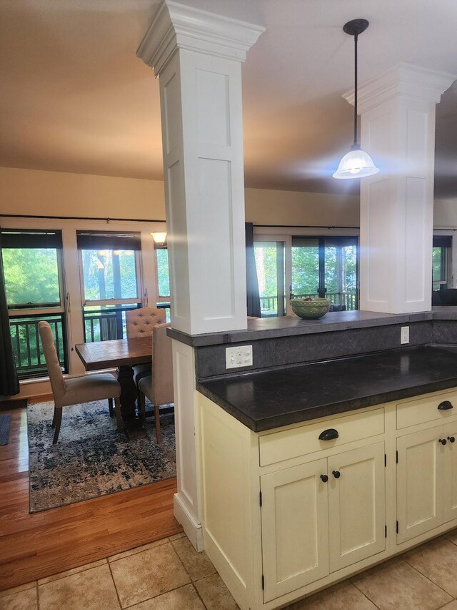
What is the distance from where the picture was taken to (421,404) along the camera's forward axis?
1820mm

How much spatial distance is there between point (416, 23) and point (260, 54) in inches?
30.9

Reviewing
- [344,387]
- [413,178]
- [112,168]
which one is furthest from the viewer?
[112,168]

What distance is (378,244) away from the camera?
261 centimetres

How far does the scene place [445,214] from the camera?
7.29 meters

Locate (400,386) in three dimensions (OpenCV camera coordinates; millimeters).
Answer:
(769, 363, 1749)

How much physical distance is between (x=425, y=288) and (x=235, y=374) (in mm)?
1489

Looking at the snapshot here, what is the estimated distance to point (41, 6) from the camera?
1.75m

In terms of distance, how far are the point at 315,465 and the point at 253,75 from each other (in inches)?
87.6

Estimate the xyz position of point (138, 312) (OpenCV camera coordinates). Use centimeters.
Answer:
(-104, 8, 455)

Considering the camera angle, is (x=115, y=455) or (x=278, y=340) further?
(x=115, y=455)

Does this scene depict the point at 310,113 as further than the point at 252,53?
Yes

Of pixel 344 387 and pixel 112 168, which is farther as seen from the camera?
pixel 112 168

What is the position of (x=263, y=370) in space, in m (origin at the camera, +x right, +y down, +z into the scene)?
(0.18, 0.34, 2.04)

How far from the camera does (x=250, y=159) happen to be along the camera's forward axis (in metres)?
4.27

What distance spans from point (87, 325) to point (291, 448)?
13.2ft

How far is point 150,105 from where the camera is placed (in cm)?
282

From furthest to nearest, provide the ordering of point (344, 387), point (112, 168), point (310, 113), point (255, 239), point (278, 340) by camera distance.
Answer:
point (255, 239)
point (112, 168)
point (310, 113)
point (278, 340)
point (344, 387)

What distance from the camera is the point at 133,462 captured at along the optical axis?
3.00 metres

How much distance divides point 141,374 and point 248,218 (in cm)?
295

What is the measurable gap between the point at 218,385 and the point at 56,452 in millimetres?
2080

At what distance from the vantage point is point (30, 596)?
1.76m

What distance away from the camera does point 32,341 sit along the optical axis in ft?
15.6
